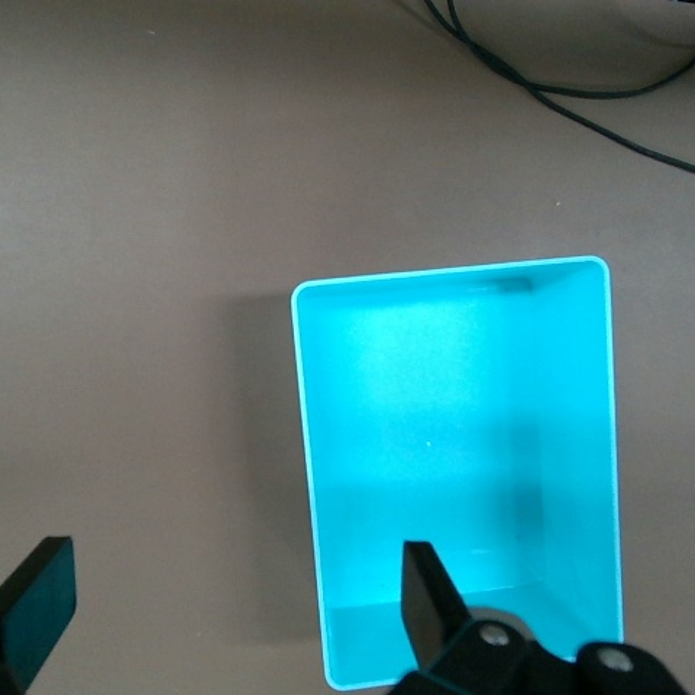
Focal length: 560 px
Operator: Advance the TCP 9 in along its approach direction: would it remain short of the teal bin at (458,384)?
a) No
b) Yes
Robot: b
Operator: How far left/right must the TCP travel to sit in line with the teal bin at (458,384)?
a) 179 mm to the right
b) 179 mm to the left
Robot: a
